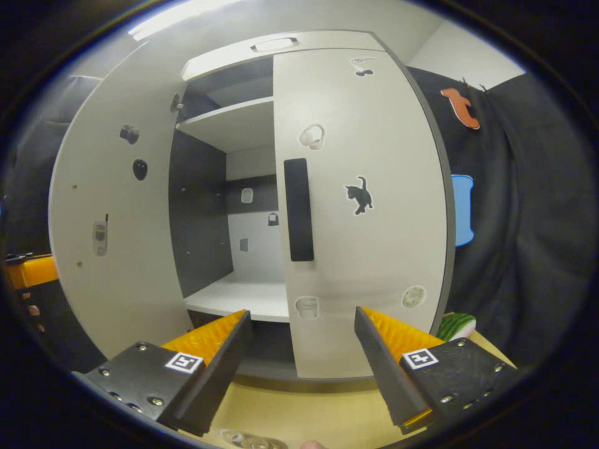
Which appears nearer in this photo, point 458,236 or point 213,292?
point 213,292

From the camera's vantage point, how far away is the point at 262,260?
0.668 m

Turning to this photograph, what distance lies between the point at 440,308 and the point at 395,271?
12.0cm

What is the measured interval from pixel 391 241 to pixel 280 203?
162 mm

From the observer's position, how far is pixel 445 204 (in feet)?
0.751

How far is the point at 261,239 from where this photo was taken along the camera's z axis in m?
0.664

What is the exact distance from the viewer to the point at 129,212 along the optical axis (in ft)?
0.793

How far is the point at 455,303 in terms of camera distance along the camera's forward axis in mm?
581

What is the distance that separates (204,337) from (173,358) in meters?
0.036

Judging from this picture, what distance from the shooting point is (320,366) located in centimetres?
27.5

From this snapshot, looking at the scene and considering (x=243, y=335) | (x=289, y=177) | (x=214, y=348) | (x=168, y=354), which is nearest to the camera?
(x=168, y=354)

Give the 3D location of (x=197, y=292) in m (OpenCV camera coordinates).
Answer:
(-0.246, 0.185, 0.411)

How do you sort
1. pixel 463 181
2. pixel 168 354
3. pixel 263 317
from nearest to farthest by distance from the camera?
pixel 168 354
pixel 263 317
pixel 463 181

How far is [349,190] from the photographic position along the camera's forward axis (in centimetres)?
25.7

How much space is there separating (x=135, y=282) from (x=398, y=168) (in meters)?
0.457

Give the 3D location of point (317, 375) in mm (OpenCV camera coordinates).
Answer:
(36, 331, 278)

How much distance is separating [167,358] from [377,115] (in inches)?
14.43

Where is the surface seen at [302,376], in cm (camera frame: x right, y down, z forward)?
(0.5, 34.1, 28.4)

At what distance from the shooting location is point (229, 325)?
0.115 m

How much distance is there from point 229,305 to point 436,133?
505 mm

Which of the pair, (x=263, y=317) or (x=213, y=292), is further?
(x=213, y=292)

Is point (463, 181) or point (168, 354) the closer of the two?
point (168, 354)

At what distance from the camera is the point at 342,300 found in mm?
264
